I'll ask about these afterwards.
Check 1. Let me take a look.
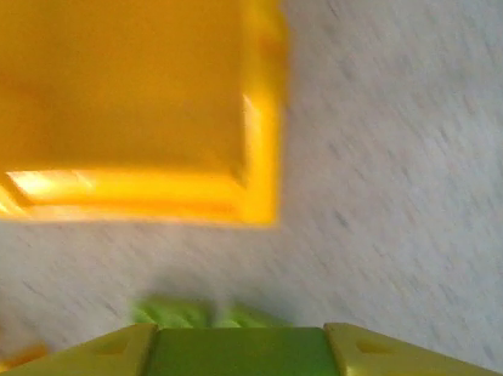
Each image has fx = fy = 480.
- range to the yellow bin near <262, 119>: 15 cm.
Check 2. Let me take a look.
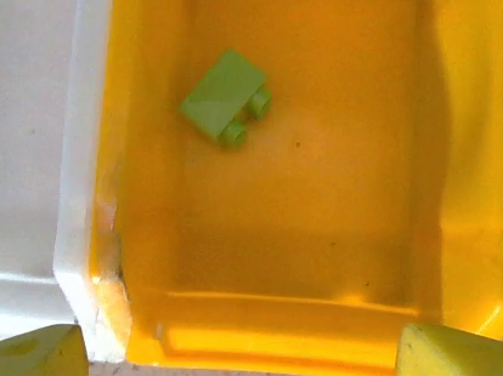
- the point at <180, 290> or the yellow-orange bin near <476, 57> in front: The yellow-orange bin near <476, 57>.
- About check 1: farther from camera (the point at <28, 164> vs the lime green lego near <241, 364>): The point at <28, 164>.
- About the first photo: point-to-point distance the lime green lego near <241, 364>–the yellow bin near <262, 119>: 8 cm.
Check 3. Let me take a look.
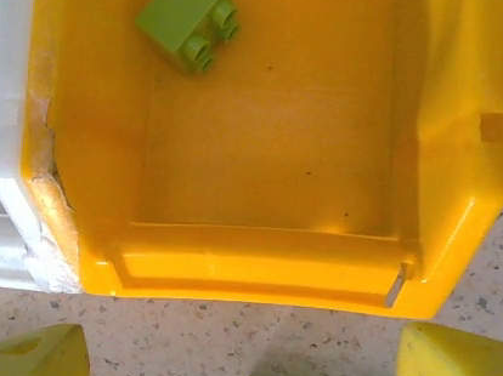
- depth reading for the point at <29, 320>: 20 cm.
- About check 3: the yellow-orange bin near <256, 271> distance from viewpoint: 15 cm.
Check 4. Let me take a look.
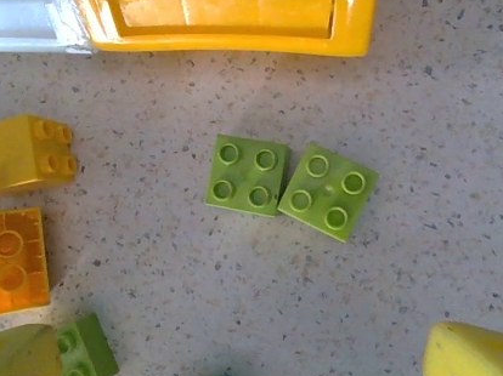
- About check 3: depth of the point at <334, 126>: 19 cm.
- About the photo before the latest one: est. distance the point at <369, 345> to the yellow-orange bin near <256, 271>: 7 cm.
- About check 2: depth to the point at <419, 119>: 20 cm.
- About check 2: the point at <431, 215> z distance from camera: 18 cm.
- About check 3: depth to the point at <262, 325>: 19 cm.
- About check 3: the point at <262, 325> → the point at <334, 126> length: 8 cm.
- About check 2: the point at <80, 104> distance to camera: 14 cm.
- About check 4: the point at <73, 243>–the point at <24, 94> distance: 8 cm.
